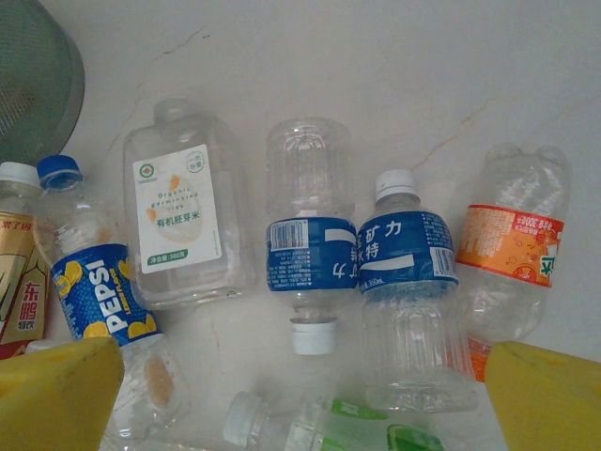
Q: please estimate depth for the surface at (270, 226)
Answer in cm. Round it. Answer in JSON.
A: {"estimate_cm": 25}
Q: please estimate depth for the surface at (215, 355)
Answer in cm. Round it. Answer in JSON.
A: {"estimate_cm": 29}
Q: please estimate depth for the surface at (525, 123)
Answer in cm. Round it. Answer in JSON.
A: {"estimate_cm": 29}
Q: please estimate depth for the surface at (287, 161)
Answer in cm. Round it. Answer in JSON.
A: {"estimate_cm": 26}
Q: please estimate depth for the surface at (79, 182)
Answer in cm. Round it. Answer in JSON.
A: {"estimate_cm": 32}
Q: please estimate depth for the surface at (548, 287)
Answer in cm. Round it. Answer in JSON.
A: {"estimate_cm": 23}
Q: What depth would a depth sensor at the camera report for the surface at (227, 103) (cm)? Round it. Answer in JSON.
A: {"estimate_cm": 34}
